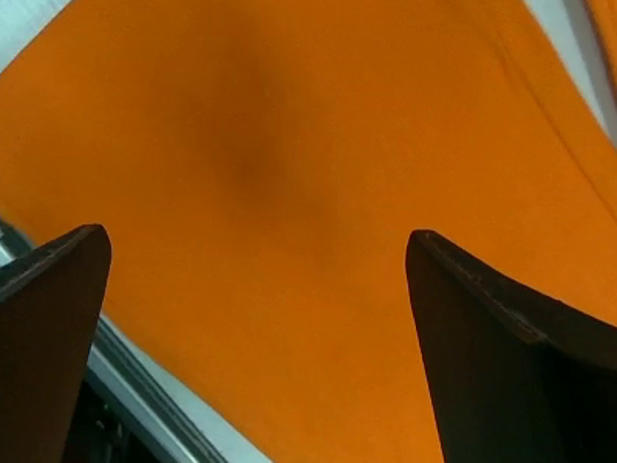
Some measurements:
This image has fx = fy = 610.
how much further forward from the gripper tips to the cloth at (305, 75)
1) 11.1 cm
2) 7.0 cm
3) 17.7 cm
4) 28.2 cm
1) 11.1 cm
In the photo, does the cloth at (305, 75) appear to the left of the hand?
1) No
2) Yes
1) No
